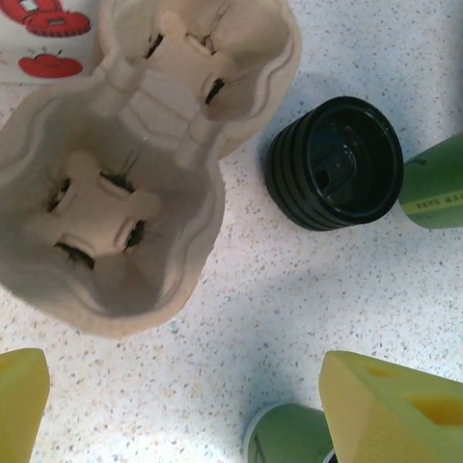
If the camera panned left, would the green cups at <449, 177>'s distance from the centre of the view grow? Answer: Yes
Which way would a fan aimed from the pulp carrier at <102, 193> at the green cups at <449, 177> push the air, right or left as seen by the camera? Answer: Right
